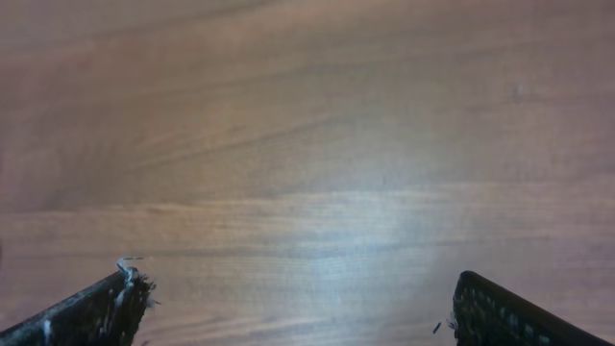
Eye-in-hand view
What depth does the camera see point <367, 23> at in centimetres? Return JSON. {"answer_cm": 51.8}
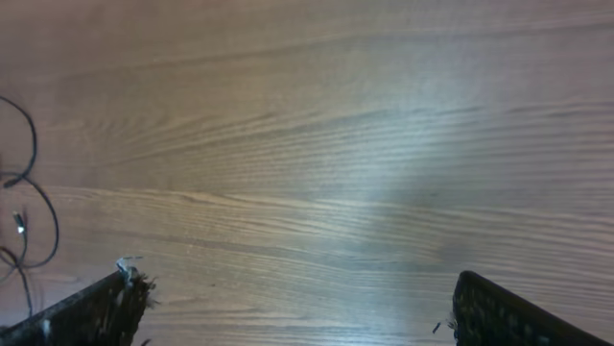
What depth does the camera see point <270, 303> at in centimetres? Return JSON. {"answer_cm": 44.6}
